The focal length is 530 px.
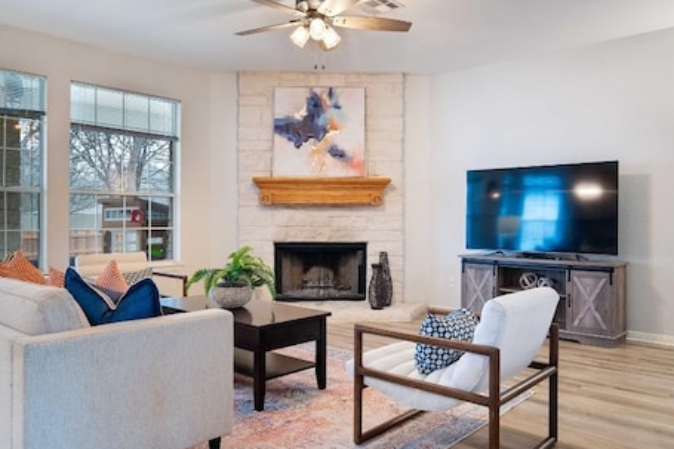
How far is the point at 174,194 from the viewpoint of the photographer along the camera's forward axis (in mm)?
6140

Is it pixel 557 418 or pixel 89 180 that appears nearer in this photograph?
pixel 557 418

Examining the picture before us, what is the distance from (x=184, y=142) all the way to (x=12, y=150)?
1.83 m

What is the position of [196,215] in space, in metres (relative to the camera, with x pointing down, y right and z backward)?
(-0.11, -1.68, -6.25)

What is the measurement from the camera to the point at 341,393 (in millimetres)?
3420

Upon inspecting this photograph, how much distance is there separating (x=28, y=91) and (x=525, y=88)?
16.6ft

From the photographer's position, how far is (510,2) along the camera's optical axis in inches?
166

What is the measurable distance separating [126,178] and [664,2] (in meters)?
5.31

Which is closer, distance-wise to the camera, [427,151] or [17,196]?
[17,196]

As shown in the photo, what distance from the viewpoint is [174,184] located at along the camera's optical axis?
617 cm

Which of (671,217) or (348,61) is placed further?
(348,61)

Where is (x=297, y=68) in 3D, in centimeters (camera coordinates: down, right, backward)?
(-182, -47, -615)

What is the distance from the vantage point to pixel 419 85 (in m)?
6.47

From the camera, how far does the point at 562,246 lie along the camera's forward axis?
517cm

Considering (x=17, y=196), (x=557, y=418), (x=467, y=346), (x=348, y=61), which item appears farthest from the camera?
(x=348, y=61)

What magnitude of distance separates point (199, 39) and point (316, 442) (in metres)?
4.00

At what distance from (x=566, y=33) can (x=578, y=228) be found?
6.04 ft

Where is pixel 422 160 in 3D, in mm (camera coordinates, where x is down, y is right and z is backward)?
(-785, 1054, -6500)

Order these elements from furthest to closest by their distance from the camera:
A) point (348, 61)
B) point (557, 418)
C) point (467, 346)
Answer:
point (348, 61)
point (557, 418)
point (467, 346)

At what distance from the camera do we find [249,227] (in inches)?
250

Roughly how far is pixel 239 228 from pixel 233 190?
1.57 feet

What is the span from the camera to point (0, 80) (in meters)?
4.72

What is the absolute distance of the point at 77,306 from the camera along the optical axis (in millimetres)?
2076
